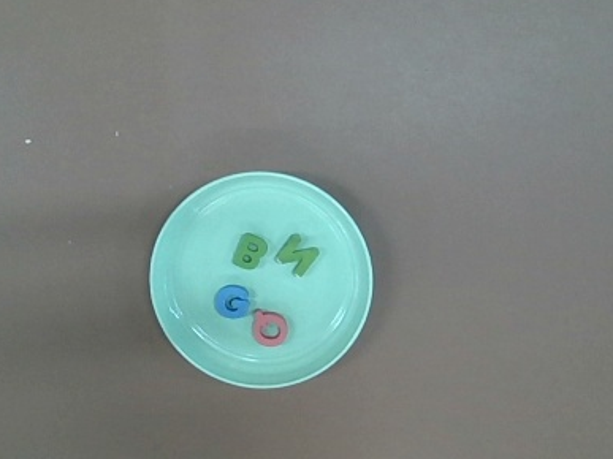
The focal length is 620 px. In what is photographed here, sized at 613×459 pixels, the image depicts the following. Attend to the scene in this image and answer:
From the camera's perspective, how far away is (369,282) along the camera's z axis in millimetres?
538

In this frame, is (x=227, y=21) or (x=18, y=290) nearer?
(x=227, y=21)

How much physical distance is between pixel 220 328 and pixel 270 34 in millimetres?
268

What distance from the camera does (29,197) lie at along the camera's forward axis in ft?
1.838

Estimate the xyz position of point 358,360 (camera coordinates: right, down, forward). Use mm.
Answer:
(49, 124, 578)

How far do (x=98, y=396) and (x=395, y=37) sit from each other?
17.08 inches

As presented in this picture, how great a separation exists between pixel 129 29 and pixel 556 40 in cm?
36.8

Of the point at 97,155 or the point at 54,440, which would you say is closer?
the point at 97,155

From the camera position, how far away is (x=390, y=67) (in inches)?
21.17

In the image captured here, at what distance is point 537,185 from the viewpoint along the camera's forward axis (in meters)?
0.550

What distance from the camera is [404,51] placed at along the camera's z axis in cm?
53.5

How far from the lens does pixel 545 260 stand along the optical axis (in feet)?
1.836

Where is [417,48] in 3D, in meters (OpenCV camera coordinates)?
(0.095, -0.155, 0.535)

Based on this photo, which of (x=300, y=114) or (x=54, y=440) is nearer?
(x=300, y=114)

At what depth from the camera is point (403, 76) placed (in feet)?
1.767

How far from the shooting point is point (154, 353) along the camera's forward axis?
1.903ft

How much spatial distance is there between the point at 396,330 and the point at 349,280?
0.067 m

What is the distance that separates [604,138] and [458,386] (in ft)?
0.855

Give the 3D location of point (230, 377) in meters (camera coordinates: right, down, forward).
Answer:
(-0.070, 0.137, 0.561)

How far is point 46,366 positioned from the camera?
58.4 centimetres

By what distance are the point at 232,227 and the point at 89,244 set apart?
0.135m
